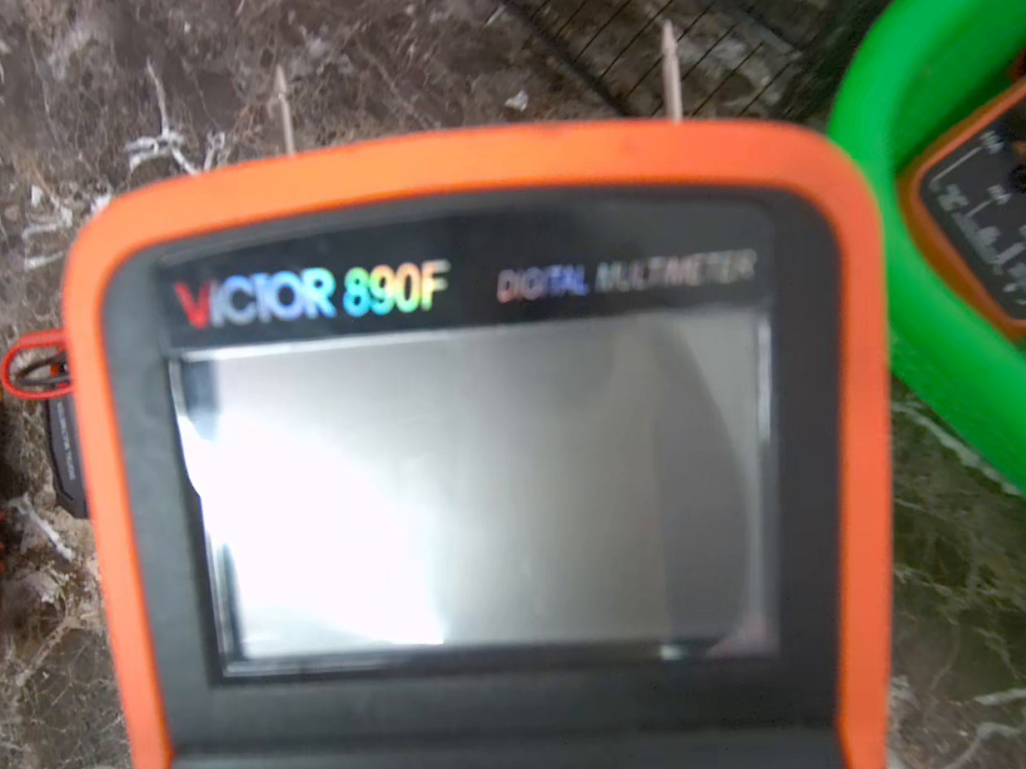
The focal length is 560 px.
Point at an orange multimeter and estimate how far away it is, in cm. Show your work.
Position in the image: (478, 471)
Endpoints: (92, 519), (890, 519)
Size in the image = 890 - 92 = 798 px
True size ≈ 8.1 cm
Depth = focal length × true size / size in the image = 560 × 8.1 / 798 = 5.7 cm
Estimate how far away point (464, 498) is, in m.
0.057
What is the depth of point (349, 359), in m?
0.055
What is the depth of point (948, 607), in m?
0.227
